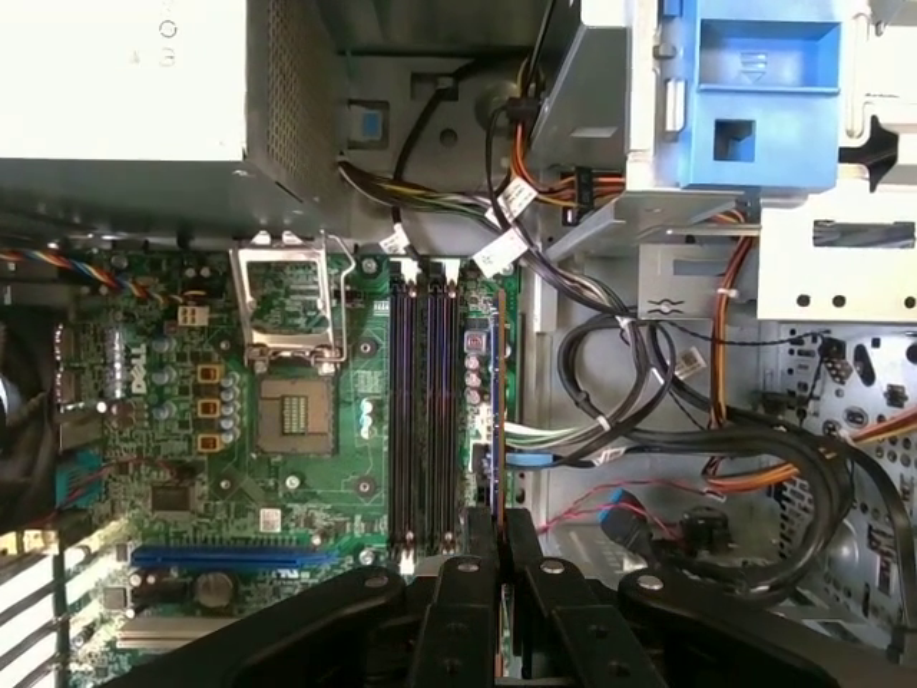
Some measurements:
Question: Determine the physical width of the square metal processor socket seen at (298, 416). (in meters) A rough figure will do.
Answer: It's about 0.04 m across.

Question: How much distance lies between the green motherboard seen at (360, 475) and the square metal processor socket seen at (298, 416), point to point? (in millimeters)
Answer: My estimate is 46 mm.

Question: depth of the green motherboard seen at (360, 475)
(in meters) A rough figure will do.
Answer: The camera is 0.31 m from the green motherboard seen at (360, 475).

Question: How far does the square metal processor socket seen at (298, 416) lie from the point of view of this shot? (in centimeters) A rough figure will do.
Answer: That's 30 cm.

